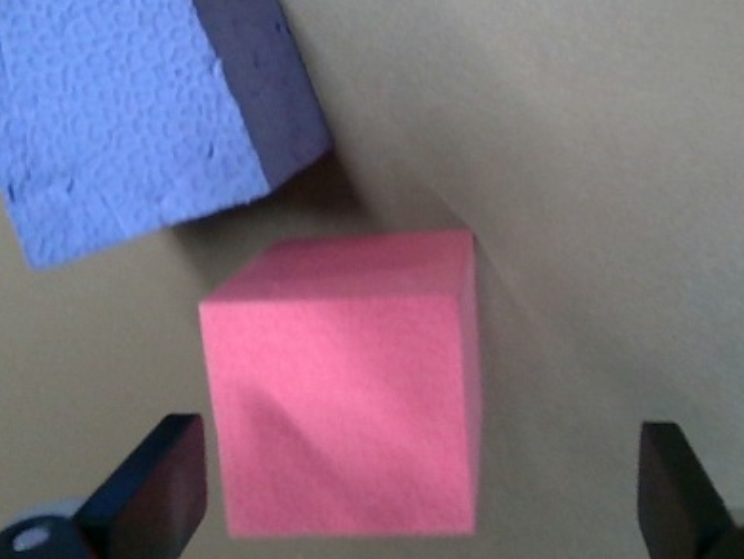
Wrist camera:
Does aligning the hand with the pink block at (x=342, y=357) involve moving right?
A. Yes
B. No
B. No
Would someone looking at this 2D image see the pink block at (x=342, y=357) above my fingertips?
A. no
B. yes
B. yes
